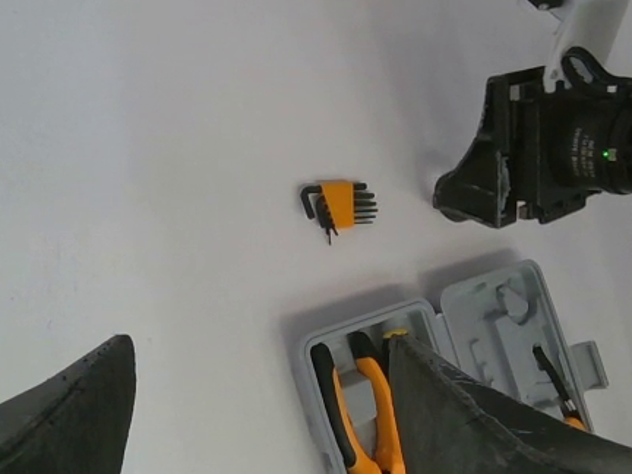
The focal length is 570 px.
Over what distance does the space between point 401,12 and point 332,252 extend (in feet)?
0.800

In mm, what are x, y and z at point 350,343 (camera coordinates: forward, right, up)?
(408, 24, -76)

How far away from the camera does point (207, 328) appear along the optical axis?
1.201ft

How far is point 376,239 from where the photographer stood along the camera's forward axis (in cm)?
45.4

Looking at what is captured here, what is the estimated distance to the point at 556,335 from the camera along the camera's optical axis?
1.638 feet

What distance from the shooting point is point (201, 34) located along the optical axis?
420mm

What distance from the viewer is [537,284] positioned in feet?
1.652

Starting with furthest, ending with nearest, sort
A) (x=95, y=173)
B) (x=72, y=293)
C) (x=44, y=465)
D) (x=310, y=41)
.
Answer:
(x=310, y=41) > (x=95, y=173) > (x=72, y=293) > (x=44, y=465)

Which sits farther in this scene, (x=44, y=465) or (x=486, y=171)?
(x=486, y=171)

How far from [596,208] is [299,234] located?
0.349 m

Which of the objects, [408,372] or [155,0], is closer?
[408,372]

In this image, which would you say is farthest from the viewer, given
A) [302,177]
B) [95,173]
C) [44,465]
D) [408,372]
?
[302,177]

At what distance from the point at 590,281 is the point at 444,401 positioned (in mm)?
526

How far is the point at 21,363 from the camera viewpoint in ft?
1.001

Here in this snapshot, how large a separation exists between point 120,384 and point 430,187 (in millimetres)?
402

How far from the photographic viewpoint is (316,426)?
370mm

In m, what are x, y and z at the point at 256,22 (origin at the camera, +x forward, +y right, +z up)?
(0.448, -0.046, 0.165)

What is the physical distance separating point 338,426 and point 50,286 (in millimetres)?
202

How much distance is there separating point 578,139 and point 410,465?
0.943 ft

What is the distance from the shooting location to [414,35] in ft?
1.745

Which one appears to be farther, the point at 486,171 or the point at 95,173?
the point at 486,171

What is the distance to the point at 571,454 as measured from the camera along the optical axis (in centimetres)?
7.3

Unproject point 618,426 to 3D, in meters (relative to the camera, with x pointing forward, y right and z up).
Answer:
(0.537, 0.280, -0.177)
